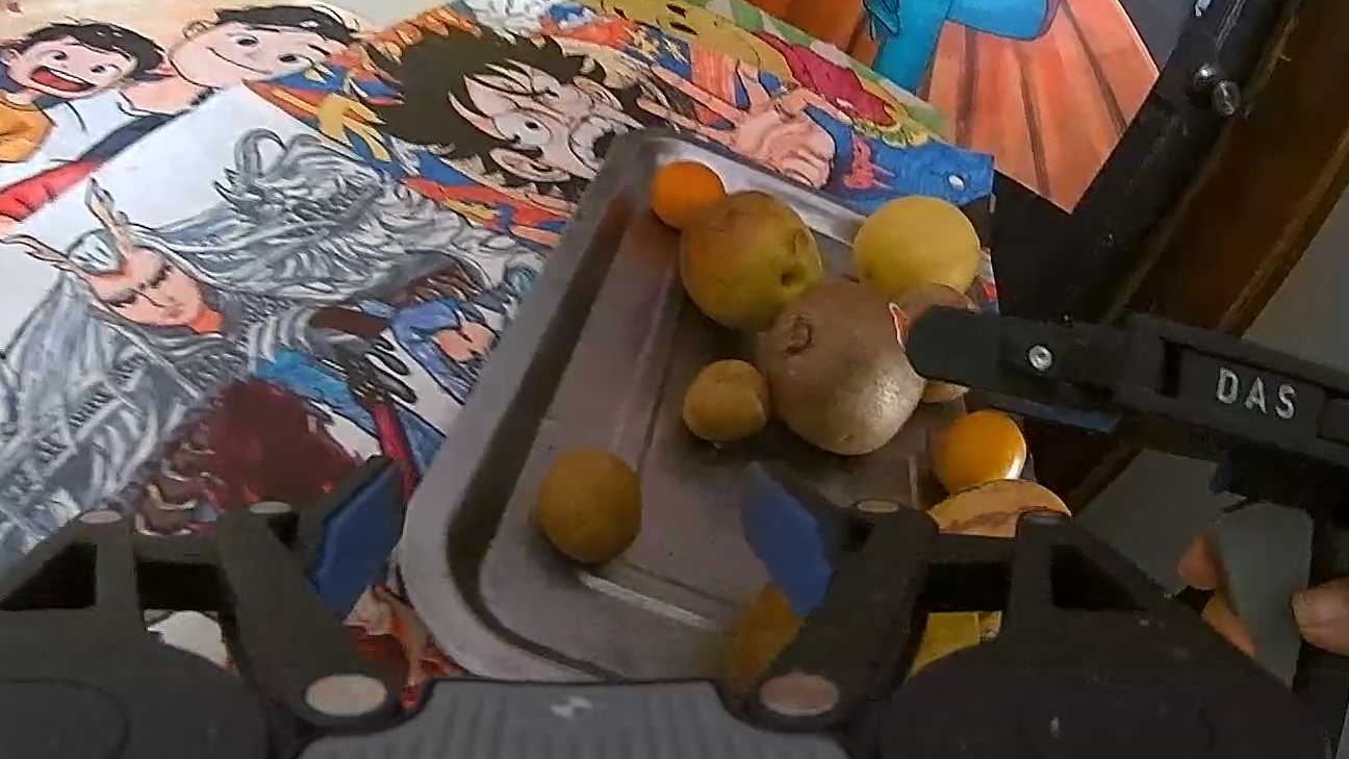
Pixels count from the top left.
If you swept your eyes down from the top edge of the picture, which of the yellow round fruit at [910, 244] or the small round yellow-brown fruit at [586, 512] would you come to first?
Options: the yellow round fruit | the small round yellow-brown fruit
the yellow round fruit
In a mirrored copy of the camera image, which side of the yellow round fruit at [910, 244] would the small round yellow-brown fruit at [586, 512] appear on: left or right?
Options: right | left
right
If someone meant to list the yellow round fruit at [910, 244] and the small round yellow-brown fruit at [586, 512] from left to right but mistakenly went right to left, which would they name first, the small round yellow-brown fruit at [586, 512] or the yellow round fruit at [910, 244]?
Options: the small round yellow-brown fruit | the yellow round fruit
the yellow round fruit
